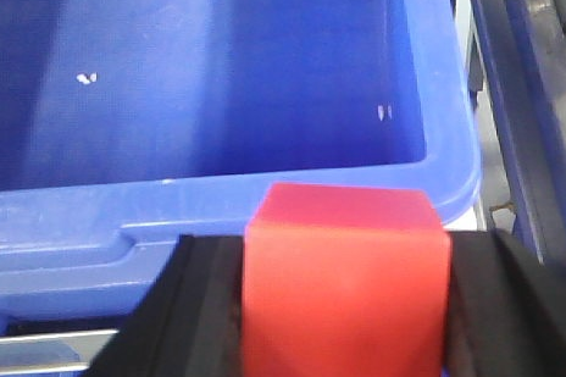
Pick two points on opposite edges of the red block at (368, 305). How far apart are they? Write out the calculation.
Real size ≈ 3.2 cm
Endpoints: (242, 301), (445, 309)
Apparent size = sqrt((445 - 242)^2 + (309 - 301)^2) = 203 px
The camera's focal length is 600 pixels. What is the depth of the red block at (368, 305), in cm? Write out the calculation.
Distance = focal length * real size / apparent size = 600 * 3.2 / 203 = 9.5 cm
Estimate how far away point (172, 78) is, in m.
0.430
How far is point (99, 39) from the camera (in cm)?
45.5
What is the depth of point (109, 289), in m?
0.305
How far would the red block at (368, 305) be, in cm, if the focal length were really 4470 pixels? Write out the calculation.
Distance = focal length * real size / apparent size = 4470 * 3.2 / 203 = 70.5 cm
